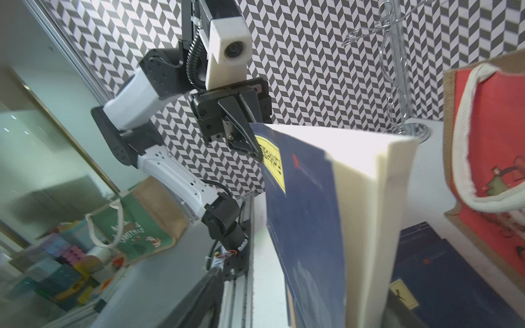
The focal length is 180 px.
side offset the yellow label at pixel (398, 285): Right by 0.163 m
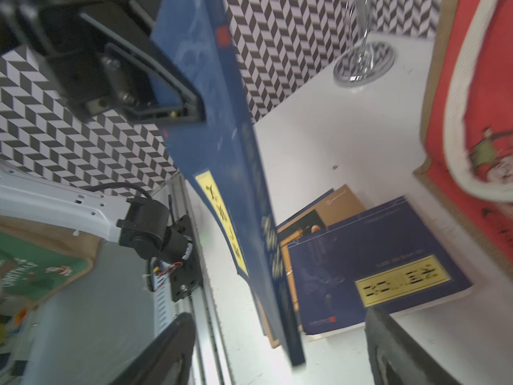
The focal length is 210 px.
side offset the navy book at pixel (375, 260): Right by 0.138 m
